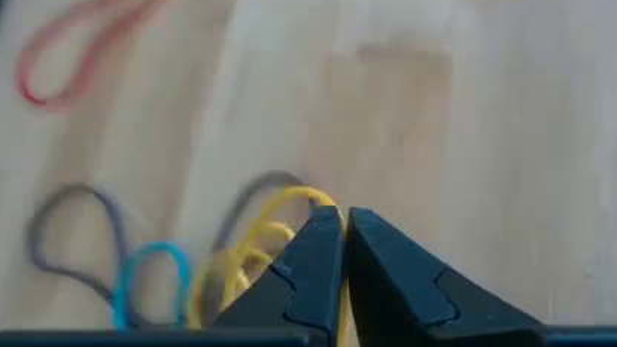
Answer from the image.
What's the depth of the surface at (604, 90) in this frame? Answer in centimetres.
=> Approximately 14.4 cm
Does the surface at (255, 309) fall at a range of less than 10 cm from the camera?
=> Yes
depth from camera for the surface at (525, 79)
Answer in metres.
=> Approximately 0.152 m
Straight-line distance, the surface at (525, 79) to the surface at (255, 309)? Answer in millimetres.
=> Approximately 126 mm
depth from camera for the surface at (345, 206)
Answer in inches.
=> Approximately 6.2 in
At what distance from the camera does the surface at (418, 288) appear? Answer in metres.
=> Approximately 0.070 m
